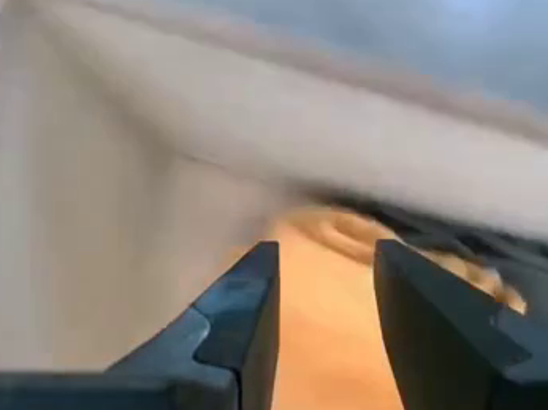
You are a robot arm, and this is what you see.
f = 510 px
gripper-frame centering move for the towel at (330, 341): 1.3 cm to the right; 10.5 cm down.
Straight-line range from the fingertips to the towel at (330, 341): 15.5 cm.
